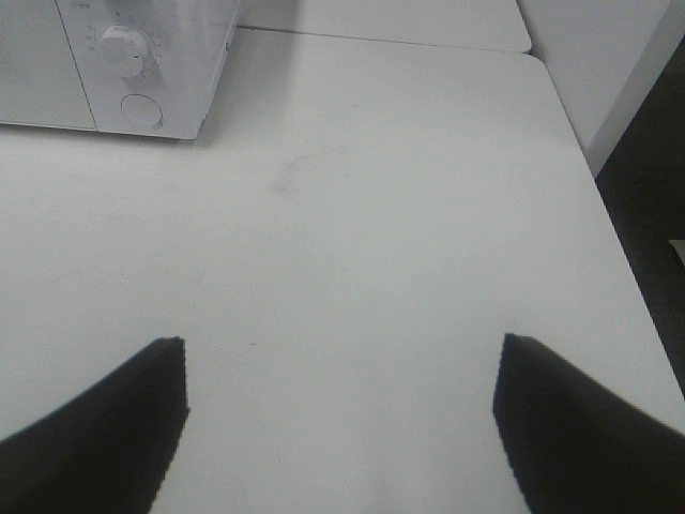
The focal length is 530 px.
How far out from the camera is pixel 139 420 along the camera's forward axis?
0.094 m

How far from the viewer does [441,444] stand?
1.174 ft

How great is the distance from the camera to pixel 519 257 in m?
0.470

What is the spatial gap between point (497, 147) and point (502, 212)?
97 millimetres

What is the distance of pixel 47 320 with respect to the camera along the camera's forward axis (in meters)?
0.394

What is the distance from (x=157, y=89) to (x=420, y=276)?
0.278 meters

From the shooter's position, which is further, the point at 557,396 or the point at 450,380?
the point at 450,380

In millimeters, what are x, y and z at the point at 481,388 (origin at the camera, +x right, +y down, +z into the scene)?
(99, 109, 386)

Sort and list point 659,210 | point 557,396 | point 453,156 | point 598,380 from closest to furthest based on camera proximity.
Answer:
1. point 557,396
2. point 598,380
3. point 453,156
4. point 659,210

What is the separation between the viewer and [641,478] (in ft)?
0.226

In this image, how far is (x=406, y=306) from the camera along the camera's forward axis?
1.398ft

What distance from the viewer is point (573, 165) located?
560 millimetres

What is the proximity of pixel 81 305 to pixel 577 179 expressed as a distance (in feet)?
1.537

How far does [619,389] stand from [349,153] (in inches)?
12.30

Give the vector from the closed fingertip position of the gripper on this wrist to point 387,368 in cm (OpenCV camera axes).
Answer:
(3.3, 6.5, 27.0)

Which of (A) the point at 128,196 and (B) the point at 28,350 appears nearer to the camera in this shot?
(B) the point at 28,350

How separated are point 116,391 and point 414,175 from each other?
0.459m

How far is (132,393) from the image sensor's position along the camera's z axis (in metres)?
0.091

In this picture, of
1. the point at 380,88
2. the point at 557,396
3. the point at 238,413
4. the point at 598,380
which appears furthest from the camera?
the point at 380,88

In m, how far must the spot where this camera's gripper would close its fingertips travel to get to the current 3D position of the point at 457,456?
0.270

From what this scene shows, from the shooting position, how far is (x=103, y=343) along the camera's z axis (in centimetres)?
38.7

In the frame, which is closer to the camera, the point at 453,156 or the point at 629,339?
the point at 629,339

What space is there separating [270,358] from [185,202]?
173mm

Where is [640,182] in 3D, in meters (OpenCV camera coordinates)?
(0.885, -0.160, 1.604)

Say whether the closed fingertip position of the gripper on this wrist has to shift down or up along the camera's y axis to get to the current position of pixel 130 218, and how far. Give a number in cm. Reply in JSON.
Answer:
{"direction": "up", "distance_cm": 4.6}

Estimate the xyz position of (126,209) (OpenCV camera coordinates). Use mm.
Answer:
(-188, -24, 469)

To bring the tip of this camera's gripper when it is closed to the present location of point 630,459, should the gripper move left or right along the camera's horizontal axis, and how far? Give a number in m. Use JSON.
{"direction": "right", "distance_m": 0.038}
